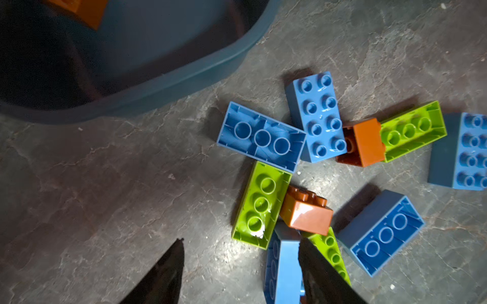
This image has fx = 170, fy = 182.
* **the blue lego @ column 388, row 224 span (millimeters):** 66
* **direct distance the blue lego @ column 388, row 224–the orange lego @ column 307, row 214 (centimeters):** 8.4
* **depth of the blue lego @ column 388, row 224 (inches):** 5.9
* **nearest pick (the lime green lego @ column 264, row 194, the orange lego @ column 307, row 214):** orange lego
